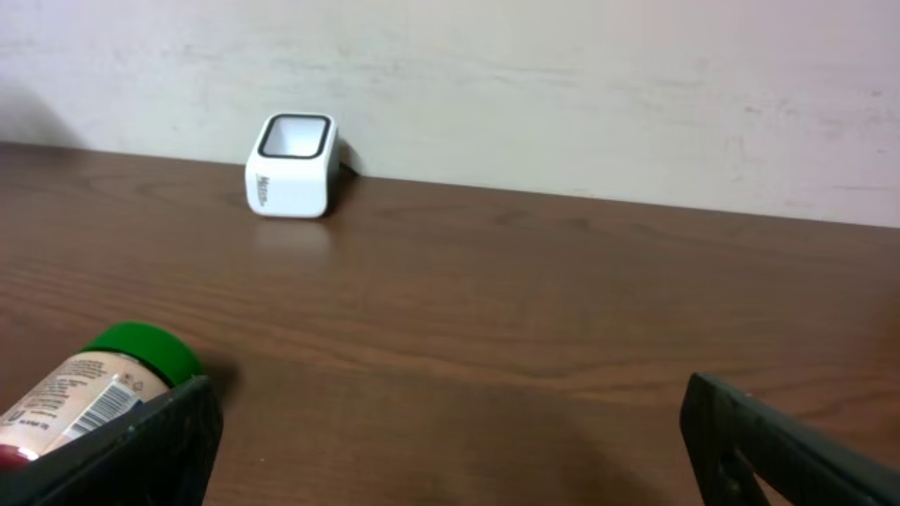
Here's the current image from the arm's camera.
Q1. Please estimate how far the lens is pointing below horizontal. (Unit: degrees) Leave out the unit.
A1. 32

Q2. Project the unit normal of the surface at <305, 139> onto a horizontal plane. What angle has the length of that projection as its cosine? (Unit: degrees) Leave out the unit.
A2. 67

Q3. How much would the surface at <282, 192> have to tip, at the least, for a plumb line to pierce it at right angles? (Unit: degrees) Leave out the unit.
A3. 89

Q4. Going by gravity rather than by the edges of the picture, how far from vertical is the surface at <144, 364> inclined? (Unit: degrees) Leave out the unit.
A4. 52

